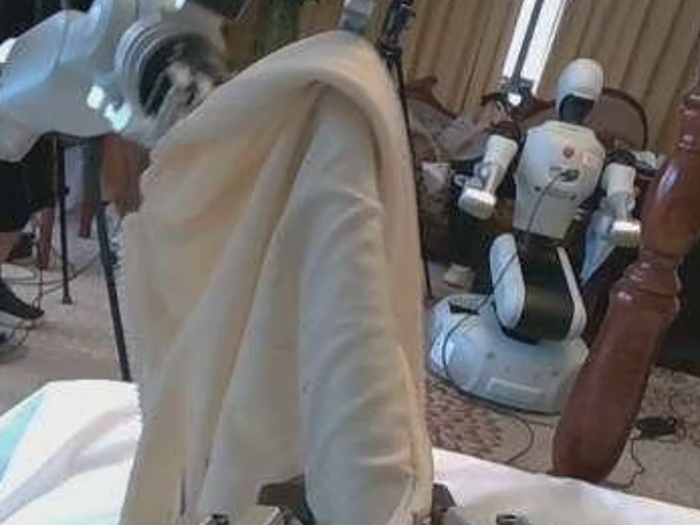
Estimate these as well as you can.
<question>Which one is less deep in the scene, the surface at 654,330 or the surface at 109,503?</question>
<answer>surface at 109,503</answer>
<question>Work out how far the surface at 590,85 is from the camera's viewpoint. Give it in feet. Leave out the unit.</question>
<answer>9.2</answer>
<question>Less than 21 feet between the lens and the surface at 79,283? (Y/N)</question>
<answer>Y</answer>
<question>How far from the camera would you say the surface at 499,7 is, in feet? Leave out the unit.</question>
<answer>16.0</answer>
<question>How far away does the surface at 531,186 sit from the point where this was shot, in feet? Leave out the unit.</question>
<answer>9.1</answer>
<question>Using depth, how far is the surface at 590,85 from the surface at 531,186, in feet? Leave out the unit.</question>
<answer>1.3</answer>
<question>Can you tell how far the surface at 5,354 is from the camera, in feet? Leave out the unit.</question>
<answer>6.9</answer>
